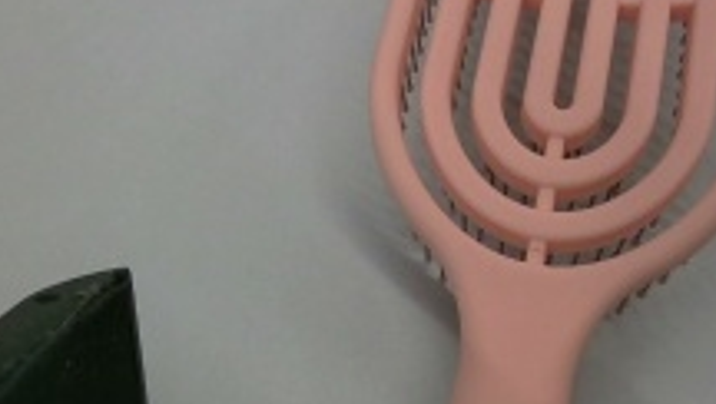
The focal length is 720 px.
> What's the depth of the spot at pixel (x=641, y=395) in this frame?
13.7 centimeters
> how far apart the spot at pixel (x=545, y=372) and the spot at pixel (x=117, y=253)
9.7 centimeters
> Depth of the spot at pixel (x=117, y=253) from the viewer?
16.3 centimeters
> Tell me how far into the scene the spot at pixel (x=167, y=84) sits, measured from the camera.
18.1 centimeters
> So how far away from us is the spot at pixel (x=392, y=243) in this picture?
15.7 centimeters
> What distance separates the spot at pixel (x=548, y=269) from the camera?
12.4 centimeters
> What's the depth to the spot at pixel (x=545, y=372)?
11.8 centimeters
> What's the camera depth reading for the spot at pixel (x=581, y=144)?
13.2 centimeters
